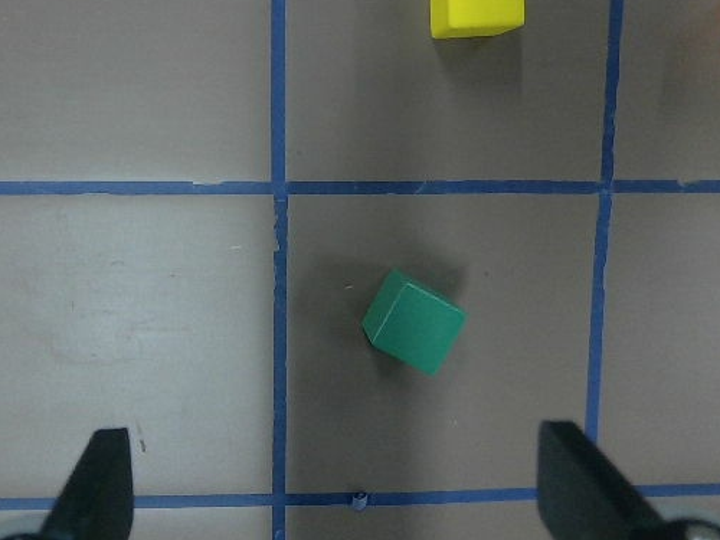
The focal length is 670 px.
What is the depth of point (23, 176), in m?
0.479
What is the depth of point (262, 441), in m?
0.505
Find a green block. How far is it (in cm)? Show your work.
Position in the image: (409, 323)
Edges: (373, 302), (452, 342)
Span in pixels = √((452 − 373)² + (342 − 302)²) = 89 px
Physical span ≈ 5.9 cm
Distance from the camera = focal length × physical span ÷ span in pixels = 670 × 5.9 ÷ 89 = 44.4 cm
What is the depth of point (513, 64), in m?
0.484
